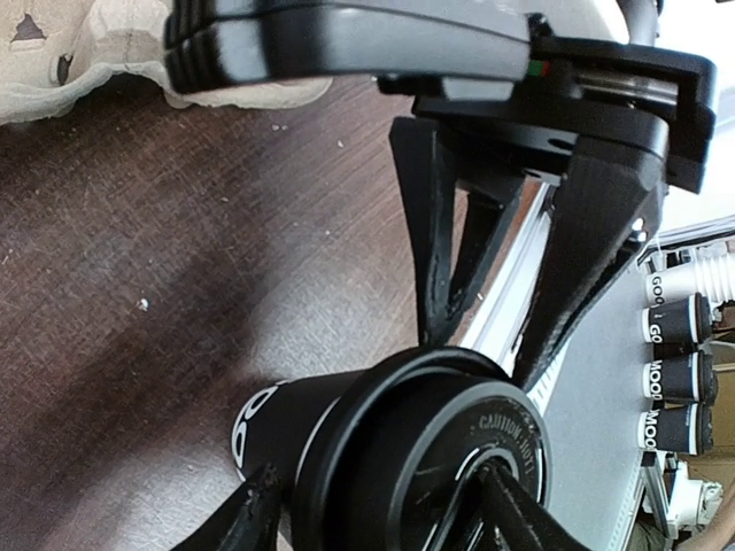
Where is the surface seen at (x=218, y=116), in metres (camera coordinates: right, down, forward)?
(-0.086, -0.092, 0.183)

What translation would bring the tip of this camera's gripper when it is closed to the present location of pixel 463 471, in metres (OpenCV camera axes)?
(0.019, -0.009, -0.010)

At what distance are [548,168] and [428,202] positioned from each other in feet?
0.168

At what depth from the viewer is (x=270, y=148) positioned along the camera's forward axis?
7.88 inches

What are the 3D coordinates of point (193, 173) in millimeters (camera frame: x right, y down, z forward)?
(-91, -56, 171)

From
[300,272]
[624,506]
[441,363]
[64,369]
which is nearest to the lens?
[441,363]

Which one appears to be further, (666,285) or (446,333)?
(666,285)

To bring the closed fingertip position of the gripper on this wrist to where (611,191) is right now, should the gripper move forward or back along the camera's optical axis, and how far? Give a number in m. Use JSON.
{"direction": "back", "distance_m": 0.019}

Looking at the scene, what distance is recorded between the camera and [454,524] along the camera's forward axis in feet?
0.261

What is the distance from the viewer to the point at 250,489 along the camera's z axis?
77 millimetres

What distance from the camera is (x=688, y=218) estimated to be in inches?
21.15

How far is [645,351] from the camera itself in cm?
56.8

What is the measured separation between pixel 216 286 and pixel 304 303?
0.048 meters

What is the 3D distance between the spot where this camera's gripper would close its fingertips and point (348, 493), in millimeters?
24

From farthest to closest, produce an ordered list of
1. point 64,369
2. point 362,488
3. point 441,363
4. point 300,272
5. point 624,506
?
point 624,506, point 300,272, point 64,369, point 441,363, point 362,488

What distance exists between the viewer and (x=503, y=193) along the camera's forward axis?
0.138 m

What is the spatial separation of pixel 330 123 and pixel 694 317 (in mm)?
623

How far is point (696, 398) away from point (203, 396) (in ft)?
2.197

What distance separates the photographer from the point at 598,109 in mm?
73

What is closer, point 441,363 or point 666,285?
point 441,363

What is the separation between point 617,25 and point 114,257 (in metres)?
0.203

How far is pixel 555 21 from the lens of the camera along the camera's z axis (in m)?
0.082

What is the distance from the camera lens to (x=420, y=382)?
91mm

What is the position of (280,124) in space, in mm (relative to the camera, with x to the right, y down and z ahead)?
(-57, -94, 207)

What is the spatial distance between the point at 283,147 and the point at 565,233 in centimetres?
16.9

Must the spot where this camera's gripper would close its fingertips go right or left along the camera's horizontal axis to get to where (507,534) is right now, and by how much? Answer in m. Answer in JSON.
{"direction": "right", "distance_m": 0.028}
